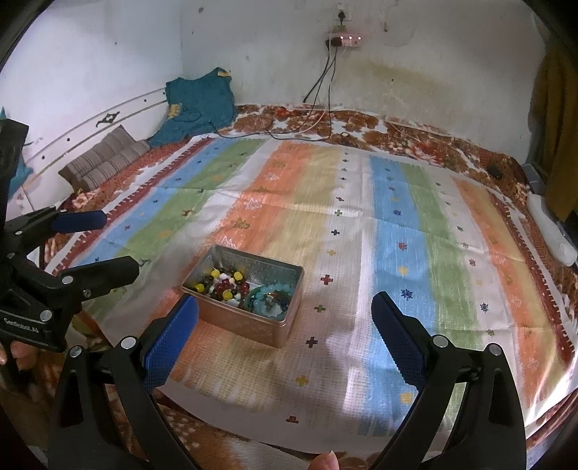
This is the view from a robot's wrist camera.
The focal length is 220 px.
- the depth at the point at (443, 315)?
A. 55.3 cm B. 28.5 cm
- B
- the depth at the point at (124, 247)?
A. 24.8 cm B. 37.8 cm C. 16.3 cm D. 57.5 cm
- B
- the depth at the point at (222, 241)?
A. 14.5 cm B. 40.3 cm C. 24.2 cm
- B
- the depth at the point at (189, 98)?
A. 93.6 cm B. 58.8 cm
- A
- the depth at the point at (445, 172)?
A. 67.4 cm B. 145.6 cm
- A
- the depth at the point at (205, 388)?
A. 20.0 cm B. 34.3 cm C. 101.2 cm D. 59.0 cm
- A
